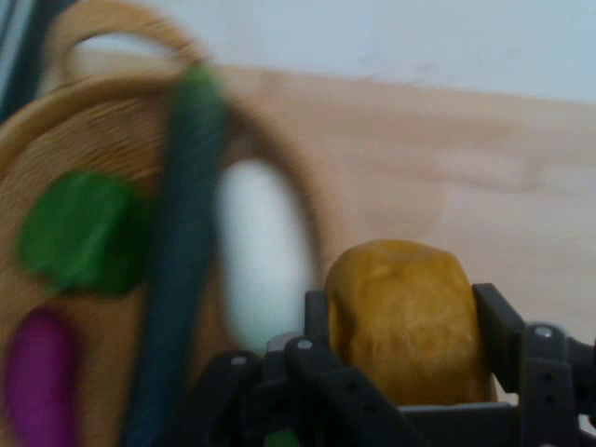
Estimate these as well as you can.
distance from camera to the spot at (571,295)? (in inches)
The depth is 13.6 in.
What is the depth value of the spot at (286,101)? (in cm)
Close to 40.0 cm.
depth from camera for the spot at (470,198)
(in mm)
It's 365 mm away.
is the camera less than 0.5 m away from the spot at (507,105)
yes
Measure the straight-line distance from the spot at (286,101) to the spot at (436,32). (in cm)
It comes to 11.7 cm.
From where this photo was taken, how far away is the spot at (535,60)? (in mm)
Its depth is about 387 mm.
